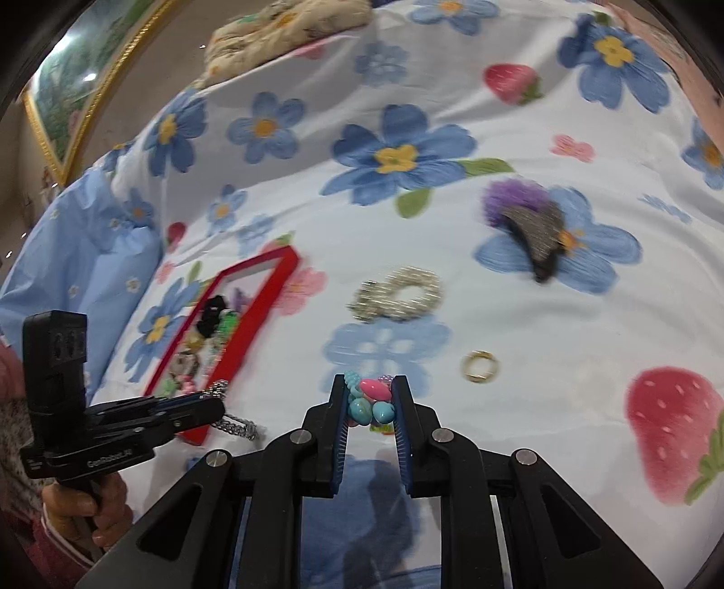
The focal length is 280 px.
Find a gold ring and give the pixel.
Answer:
(479, 366)

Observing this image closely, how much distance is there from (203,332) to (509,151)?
1.840ft

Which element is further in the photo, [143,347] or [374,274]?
[143,347]

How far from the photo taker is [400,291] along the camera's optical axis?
0.262 metres

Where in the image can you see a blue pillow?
(76, 253)

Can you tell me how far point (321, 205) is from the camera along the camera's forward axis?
0.454 m

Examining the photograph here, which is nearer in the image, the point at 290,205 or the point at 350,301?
the point at 350,301

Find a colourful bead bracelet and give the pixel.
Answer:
[369,403]

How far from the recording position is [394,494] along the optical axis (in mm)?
131

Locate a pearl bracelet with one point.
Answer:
[398,295]

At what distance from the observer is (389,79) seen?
0.399m

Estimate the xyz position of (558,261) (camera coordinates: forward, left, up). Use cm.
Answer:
(20.2, -16.9, 4.4)

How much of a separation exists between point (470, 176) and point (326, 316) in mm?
284

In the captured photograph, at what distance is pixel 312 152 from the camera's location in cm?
50.0

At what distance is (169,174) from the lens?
1.779ft

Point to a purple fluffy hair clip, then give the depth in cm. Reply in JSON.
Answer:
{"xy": [525, 217], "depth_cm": 22.3}

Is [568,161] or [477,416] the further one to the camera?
[568,161]

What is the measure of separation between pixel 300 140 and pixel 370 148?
0.150 m

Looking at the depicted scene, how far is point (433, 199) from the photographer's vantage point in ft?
1.112

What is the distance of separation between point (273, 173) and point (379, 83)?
29.8 cm

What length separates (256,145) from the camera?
49.6 centimetres

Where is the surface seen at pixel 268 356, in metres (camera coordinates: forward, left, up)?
(0.286, 0.107, -0.049)
